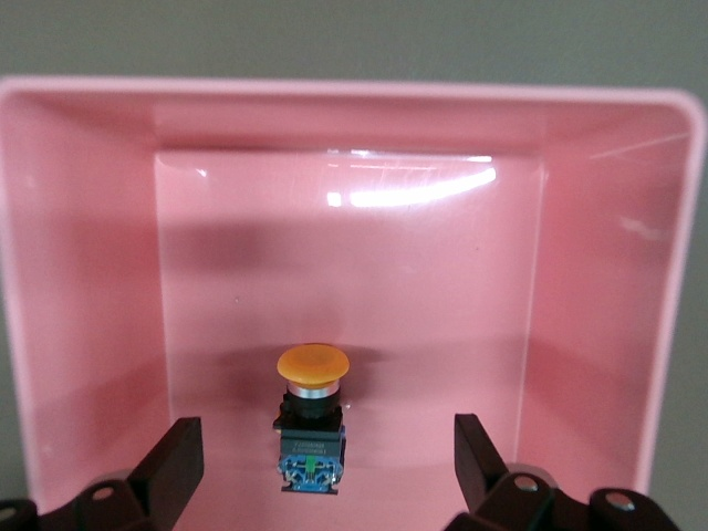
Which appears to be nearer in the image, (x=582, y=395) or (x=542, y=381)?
(x=582, y=395)

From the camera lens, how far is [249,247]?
0.242 m

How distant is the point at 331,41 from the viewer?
0.224 meters

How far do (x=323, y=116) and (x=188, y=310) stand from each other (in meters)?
0.146

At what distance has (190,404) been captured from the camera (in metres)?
0.261

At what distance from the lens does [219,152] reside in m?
0.231

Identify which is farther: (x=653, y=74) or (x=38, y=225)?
(x=653, y=74)

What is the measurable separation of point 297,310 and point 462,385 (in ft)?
0.356

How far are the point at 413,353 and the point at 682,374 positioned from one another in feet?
0.542

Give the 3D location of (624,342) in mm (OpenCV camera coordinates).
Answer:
(104, 29, 166)

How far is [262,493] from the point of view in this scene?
0.890 feet

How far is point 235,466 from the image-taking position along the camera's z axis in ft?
0.878

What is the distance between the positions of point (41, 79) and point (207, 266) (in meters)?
0.132

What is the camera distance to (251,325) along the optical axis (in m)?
0.251

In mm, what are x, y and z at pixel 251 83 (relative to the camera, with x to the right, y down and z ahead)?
(-34, -59, 136)

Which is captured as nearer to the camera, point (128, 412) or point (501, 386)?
point (128, 412)

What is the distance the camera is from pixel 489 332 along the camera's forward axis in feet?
0.817

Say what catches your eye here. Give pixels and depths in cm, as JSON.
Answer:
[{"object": "button", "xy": [311, 414], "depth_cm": 22.9}]
